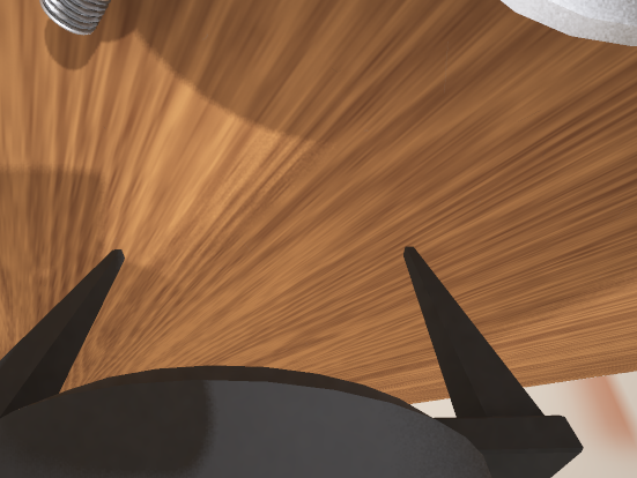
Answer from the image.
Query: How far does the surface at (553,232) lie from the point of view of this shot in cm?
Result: 21.7 cm
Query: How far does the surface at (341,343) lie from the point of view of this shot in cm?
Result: 41.0 cm
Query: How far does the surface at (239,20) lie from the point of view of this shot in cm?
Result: 10.8 cm
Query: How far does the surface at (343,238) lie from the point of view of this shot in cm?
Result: 21.8 cm
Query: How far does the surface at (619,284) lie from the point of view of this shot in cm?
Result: 28.1 cm
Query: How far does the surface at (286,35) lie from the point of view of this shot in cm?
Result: 11.2 cm
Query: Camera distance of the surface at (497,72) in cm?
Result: 12.6 cm
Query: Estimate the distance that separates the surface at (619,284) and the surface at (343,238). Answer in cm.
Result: 22.7 cm
